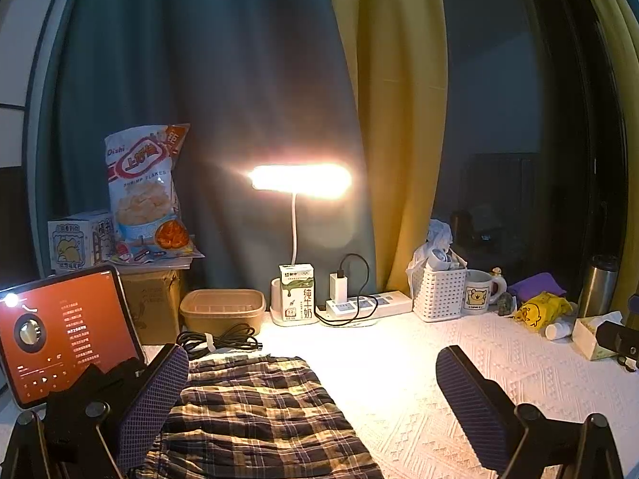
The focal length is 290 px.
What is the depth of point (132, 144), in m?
0.494
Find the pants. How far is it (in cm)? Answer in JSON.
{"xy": [257, 435], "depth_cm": 26.7}
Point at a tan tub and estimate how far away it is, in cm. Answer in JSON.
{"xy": [221, 309], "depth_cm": 52.3}
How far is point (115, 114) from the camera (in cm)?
48.3
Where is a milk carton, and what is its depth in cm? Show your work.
Location: (298, 294)
Edges: (296, 264), (298, 322)
Span in the image = √((298 - 296)² + (322 - 264)²) = 58 px
True span ≈ 11.8 cm
Distance = focal length · true span / span in the image = 290 · 11.8 / 58 = 59.0 cm
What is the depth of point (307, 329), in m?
0.569
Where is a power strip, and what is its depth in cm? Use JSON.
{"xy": [367, 304], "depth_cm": 61.9}
